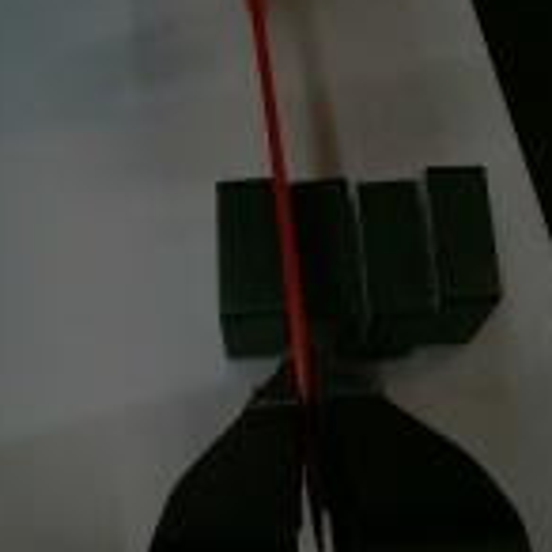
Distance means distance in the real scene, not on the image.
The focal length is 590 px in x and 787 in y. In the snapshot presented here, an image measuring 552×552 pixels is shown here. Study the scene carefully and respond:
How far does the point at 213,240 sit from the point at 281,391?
0.310 feet

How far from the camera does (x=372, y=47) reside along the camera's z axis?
0.749 feet

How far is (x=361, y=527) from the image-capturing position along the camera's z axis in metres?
0.080

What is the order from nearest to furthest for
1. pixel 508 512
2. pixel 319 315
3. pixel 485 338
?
1. pixel 508 512
2. pixel 319 315
3. pixel 485 338

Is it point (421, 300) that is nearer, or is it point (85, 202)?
point (421, 300)

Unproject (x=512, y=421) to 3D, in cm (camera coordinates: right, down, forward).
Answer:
(7.4, 3.4, 18.1)

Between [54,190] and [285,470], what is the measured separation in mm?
154

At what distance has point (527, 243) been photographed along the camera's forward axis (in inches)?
7.90

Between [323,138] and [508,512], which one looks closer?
[508,512]

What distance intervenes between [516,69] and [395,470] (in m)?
0.178

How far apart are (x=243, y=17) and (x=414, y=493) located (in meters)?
0.186

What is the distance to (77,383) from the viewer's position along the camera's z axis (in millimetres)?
189

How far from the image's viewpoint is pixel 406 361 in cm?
18.8

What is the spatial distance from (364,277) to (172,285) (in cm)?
7.1

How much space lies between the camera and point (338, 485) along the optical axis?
10.5 centimetres

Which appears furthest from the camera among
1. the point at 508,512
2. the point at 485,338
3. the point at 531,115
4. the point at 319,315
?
the point at 531,115

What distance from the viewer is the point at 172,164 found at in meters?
0.214

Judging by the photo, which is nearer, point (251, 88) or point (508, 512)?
point (508, 512)

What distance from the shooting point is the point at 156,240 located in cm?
20.4

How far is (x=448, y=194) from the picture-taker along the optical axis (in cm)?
16.7

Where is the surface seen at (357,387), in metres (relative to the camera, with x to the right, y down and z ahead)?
(0.016, 0.016, 0.115)

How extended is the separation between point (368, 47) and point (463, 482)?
171 millimetres

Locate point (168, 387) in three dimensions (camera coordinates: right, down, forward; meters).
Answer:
(-0.035, 0.027, 0.188)
